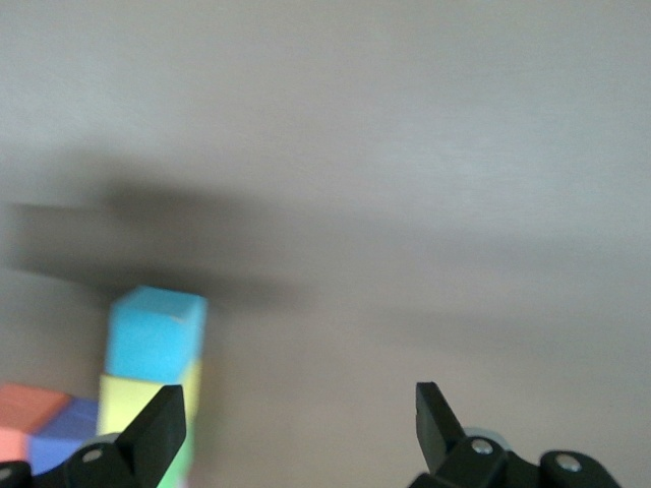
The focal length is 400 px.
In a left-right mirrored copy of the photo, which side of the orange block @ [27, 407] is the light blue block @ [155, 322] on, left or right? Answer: left
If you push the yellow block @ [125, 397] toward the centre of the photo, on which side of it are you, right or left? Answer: left
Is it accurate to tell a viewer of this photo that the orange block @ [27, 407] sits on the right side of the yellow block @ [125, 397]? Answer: no
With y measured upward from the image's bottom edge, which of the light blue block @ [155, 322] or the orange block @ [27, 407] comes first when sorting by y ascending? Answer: the orange block
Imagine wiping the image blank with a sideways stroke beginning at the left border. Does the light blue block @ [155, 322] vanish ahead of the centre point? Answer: yes
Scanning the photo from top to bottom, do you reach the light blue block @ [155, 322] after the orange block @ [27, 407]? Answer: no
